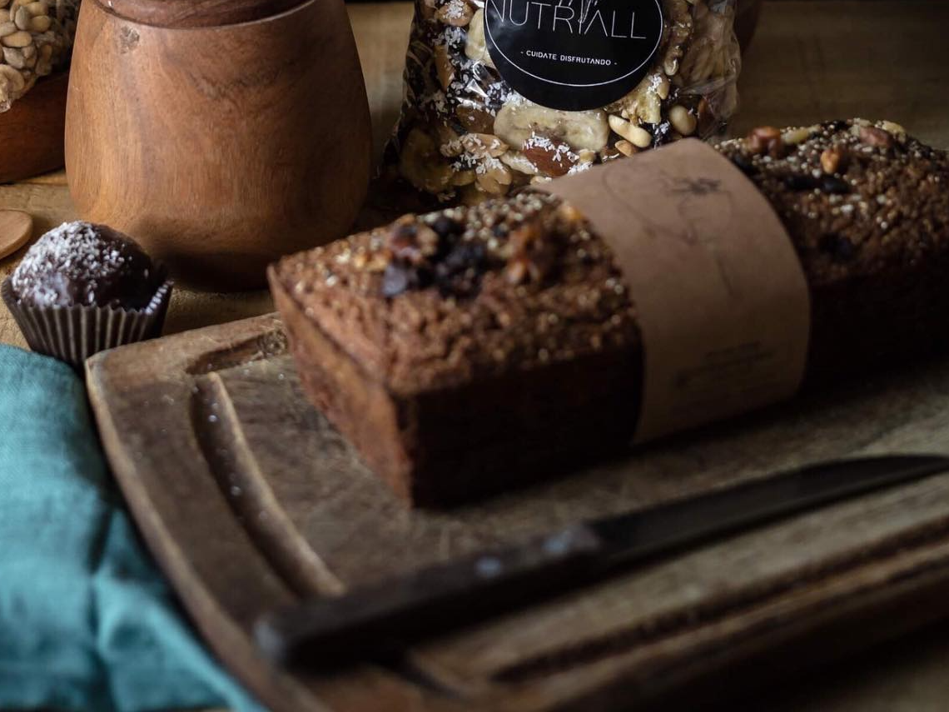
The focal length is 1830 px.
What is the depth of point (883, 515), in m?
0.48
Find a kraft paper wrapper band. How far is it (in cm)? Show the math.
Pixel: (700, 281)
Edges: (646, 153), (749, 409)
Apparent size = √((749 - 646)² + (409 - 153)²) = 276 px
Real size ≈ 7.5 cm
Distance = focal length × real size / apparent size = 1830 × 7.5 / 276 = 49.7 cm
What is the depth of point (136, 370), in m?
0.53
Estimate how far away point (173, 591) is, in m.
0.47
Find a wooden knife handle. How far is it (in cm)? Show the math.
Pixel: (425, 599)
Edges: (263, 648), (598, 548)
Apparent size = √((598 - 263)² + (648 - 548)²) = 350 px
Real size ≈ 8.3 cm
Distance = focal length × real size / apparent size = 1830 × 8.3 / 350 = 43.4 cm
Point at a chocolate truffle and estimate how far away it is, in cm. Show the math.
Pixel: (86, 270)
Edges: (16, 270), (158, 271)
Apparent size = √((158 - 16)² + (271 - 270)²) = 142 px
Real size ≈ 4.3 cm
Distance = focal length × real size / apparent size = 1830 × 4.3 / 142 = 55.4 cm
